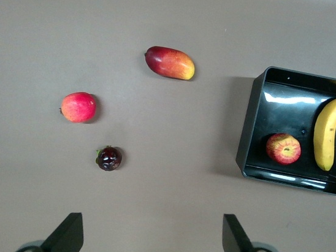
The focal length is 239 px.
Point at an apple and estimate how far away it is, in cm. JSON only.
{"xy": [283, 149], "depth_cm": 54.2}
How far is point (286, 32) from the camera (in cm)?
57.3
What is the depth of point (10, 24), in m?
0.601
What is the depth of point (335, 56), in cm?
57.6
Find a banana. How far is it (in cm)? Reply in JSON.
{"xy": [328, 134], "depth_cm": 55.7}
